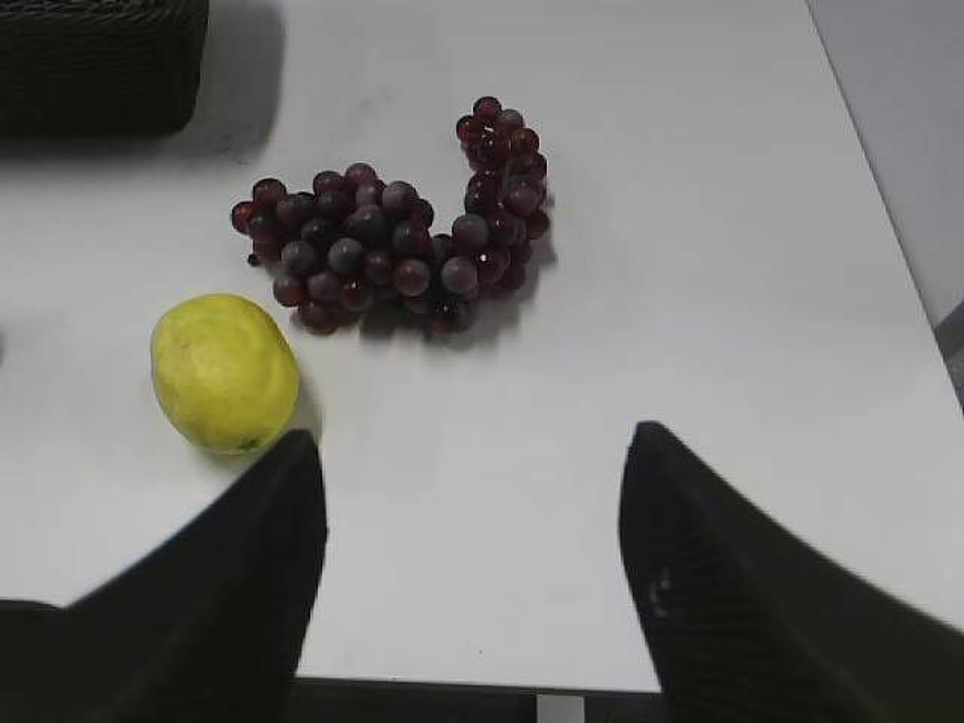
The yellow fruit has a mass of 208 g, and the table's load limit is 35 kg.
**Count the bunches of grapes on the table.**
One bunch

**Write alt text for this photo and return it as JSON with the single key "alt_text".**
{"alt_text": "A bunch of dark red grapes and a yellow fruit on a white table, with dark gripper fingers in the foreground."}

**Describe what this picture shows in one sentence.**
A gripper's two dark fingers reach over a white table holding a bunch of dark red grapes and a yellow fruit, with part of a dark woven basket in the top left corner.

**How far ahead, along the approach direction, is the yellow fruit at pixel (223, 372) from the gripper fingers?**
Around 18.5 cm to go.

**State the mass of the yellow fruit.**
208 g

